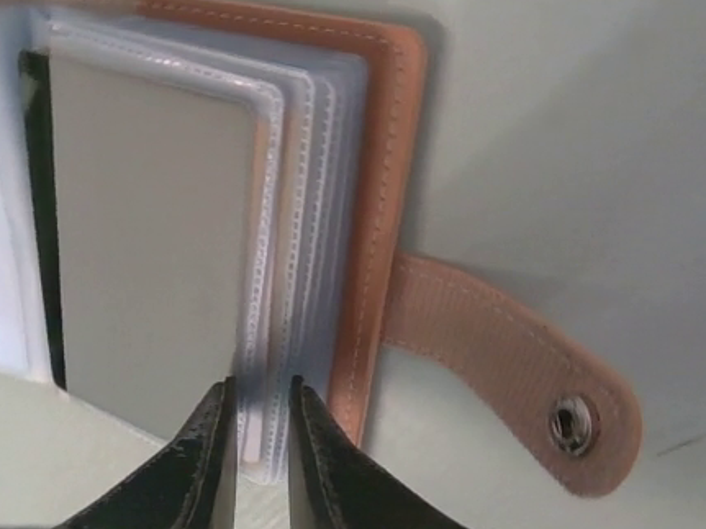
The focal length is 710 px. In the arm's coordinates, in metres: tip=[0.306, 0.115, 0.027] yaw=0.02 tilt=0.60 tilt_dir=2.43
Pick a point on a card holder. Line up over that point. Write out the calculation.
Card holder: pixel (415, 307)
Going straight down, the gripper lands at: (262, 396)
Error right in the image ≈ 0.026 m
Error up in the image ≈ 0.021 m
Image right, in the arm's axes = (cos(yaw), sin(yaw)) = (cos(0.02), sin(0.02)) = (1.000, 0.020)
Image up, in the arm's axes = (-sin(yaw), cos(yaw)) = (-0.020, 1.000)
Move = error right · image right + error up · image up = 0.026 · (1.000, 0.020) + 0.021 · (-0.020, 1.000) = (0.026, 0.022) m
Goal = tip + move = (0.306, 0.115) + (0.026, 0.022) = (0.332, 0.137) m
Length of the move = √(0.026² + 0.022²) = 0.034 m
Lined up to begin with (within 0.02 m)? 0.034 ≥ 0.02, so no
